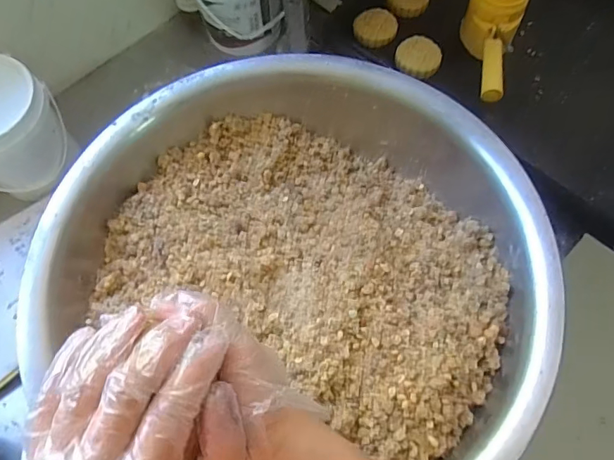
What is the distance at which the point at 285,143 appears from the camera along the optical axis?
658 mm

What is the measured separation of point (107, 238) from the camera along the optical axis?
1.937 ft

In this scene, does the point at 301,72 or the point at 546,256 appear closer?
the point at 546,256

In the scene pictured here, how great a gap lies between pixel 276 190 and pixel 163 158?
6.28 inches

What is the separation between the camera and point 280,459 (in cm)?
27.3

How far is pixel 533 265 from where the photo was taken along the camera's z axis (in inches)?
19.17

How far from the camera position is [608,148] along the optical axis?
659mm

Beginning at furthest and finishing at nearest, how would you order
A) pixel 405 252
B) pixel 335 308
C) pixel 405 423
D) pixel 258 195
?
pixel 258 195, pixel 405 252, pixel 335 308, pixel 405 423

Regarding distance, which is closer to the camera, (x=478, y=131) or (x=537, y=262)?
(x=537, y=262)

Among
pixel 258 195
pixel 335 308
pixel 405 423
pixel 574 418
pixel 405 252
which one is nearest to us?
pixel 405 423

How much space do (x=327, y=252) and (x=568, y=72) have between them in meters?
0.510

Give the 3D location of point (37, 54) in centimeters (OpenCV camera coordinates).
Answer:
(-42.4, -27.7, 72.1)

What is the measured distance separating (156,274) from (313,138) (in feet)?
0.970

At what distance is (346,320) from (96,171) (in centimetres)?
34.9

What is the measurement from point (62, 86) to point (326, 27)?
0.460m

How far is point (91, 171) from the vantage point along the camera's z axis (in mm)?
556

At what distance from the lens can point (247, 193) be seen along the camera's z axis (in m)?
0.644

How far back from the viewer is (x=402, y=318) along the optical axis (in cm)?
50.8

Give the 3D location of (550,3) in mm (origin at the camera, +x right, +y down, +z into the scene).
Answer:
(410, -383, 772)

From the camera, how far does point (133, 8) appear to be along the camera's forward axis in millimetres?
801

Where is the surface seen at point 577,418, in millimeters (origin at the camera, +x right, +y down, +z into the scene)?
(739, 514, 1249)

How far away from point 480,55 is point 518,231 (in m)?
0.332

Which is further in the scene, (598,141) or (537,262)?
(598,141)
